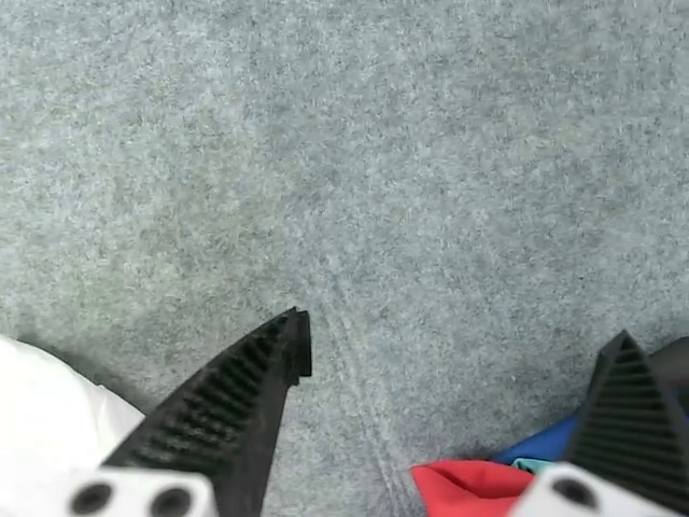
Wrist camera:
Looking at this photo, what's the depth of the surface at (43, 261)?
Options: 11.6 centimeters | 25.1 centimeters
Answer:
25.1 centimeters
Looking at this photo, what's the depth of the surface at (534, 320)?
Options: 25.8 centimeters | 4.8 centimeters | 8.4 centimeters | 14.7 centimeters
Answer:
25.8 centimeters
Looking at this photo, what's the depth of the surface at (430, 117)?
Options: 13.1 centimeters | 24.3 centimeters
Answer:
24.3 centimeters
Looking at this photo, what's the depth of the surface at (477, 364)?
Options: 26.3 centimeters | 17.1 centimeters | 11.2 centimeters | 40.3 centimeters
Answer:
26.3 centimeters
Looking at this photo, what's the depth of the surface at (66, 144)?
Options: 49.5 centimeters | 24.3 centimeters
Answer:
24.3 centimeters
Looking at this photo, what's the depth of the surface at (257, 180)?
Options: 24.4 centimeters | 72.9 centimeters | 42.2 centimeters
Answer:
24.4 centimeters
